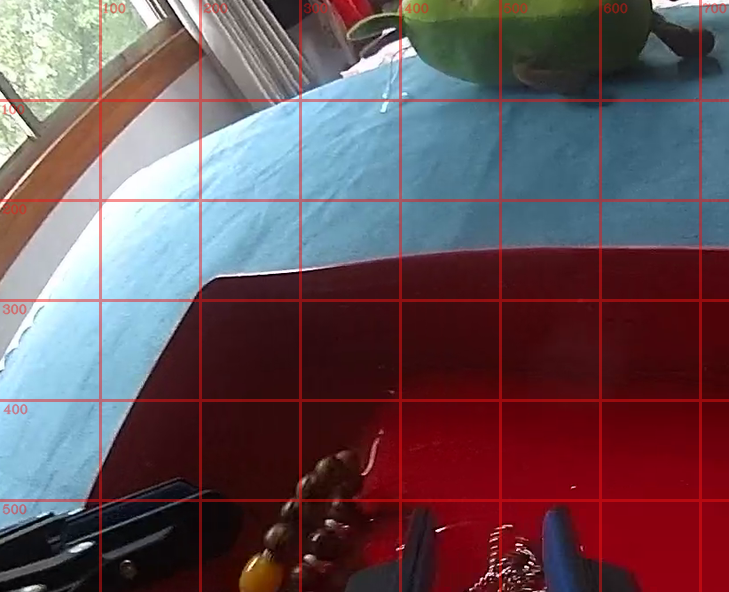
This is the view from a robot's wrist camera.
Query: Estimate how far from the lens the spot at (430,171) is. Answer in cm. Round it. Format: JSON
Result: {"result_cm": 35}
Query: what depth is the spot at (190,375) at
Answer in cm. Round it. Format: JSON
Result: {"result_cm": 25}
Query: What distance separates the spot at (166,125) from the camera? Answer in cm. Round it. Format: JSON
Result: {"result_cm": 170}
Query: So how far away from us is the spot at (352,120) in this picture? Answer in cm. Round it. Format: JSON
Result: {"result_cm": 49}
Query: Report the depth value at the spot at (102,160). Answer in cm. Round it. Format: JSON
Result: {"result_cm": 151}
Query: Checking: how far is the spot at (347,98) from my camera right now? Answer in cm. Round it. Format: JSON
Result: {"result_cm": 54}
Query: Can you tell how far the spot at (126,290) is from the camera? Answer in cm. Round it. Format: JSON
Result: {"result_cm": 51}
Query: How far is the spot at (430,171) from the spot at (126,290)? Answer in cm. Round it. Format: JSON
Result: {"result_cm": 33}
